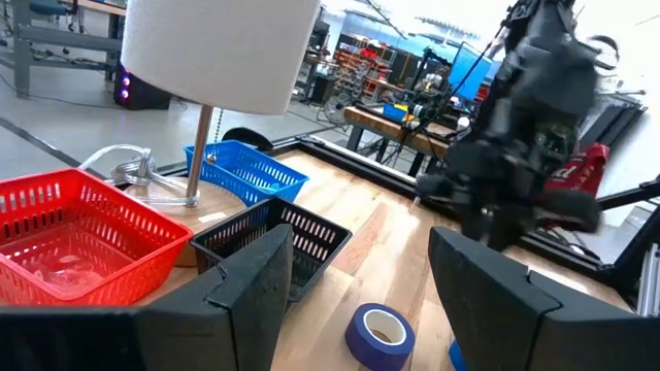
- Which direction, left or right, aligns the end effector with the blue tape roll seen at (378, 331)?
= right
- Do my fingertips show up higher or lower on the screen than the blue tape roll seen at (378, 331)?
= higher
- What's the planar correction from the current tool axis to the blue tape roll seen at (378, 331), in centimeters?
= 3.6 right, 19.3 down
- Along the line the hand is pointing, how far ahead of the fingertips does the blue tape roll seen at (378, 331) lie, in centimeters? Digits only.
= 16.9
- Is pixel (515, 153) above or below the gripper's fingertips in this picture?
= above
